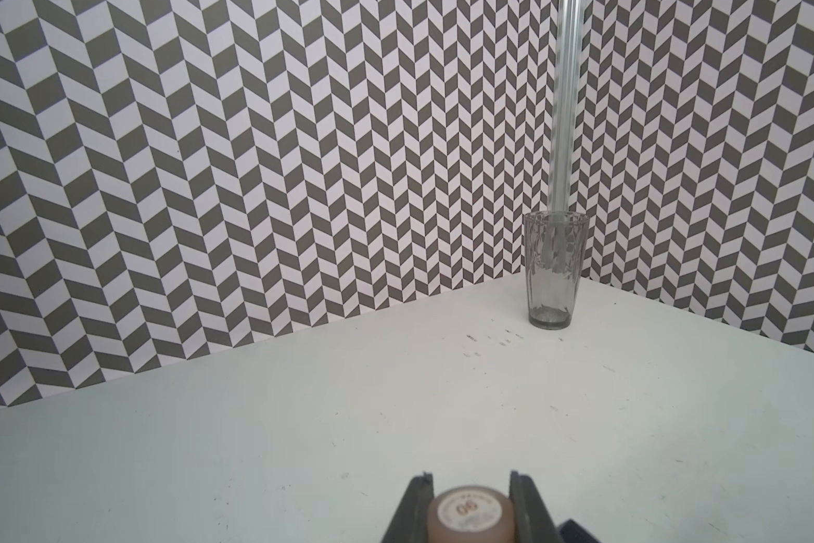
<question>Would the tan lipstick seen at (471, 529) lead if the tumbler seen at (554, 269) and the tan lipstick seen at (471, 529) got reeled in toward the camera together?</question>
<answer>Yes.</answer>
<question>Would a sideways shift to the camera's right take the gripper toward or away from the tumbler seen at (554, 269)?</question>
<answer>Toward.</answer>
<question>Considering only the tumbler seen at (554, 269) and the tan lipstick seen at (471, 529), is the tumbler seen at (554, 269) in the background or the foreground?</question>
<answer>The background.</answer>
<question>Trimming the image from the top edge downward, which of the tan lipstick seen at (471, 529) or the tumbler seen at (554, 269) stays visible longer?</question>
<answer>The tan lipstick.</answer>
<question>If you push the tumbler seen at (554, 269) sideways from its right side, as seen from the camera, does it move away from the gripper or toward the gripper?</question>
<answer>Toward the gripper.</answer>
